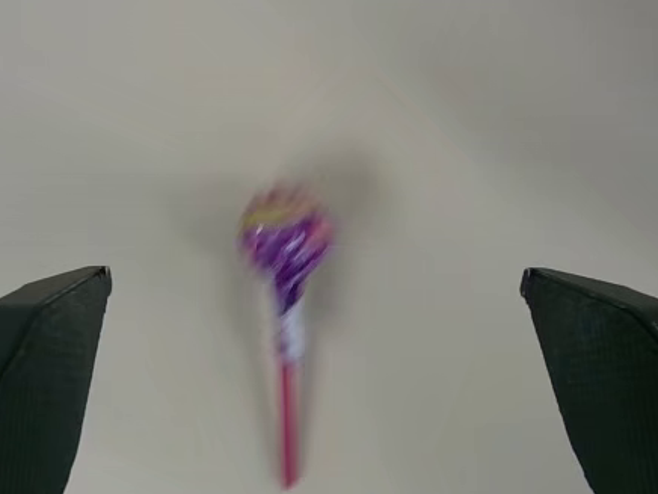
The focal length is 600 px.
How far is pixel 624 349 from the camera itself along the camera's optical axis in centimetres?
7.9

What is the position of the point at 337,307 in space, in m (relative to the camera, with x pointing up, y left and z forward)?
(-0.018, -0.002, 0.176)

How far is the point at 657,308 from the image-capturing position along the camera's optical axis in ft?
0.26

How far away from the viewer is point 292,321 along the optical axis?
17.7 centimetres

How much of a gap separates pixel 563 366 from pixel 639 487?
0.02 metres

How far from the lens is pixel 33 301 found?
7.5 centimetres

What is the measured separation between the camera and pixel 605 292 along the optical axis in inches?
3.43

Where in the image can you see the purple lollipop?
[284,243]

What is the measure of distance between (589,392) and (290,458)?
0.12m

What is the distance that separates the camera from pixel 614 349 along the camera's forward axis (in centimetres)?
8.1

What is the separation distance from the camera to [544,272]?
102 millimetres

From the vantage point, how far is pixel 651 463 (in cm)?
7.3

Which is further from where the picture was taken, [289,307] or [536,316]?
[289,307]

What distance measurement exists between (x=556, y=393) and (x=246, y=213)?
103 millimetres

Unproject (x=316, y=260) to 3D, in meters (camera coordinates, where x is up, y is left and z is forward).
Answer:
(-0.004, 0.004, 0.174)
